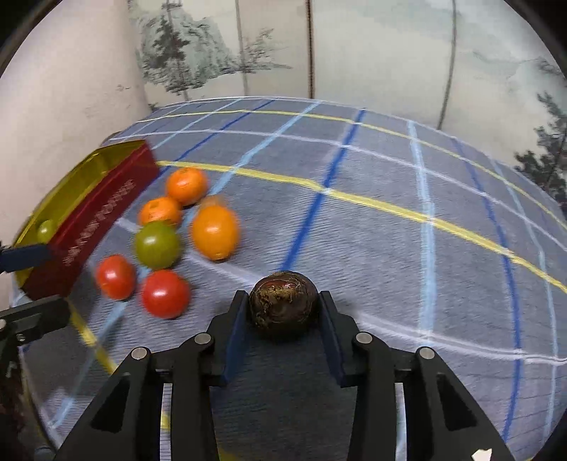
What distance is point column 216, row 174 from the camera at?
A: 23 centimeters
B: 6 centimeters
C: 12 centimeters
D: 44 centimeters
A: 23 centimeters
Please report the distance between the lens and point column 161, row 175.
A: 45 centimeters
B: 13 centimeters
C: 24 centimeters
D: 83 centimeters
C: 24 centimeters
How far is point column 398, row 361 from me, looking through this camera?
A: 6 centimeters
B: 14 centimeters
A: 6 centimeters
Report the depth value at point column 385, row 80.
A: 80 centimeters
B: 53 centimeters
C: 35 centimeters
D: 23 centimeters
B: 53 centimeters
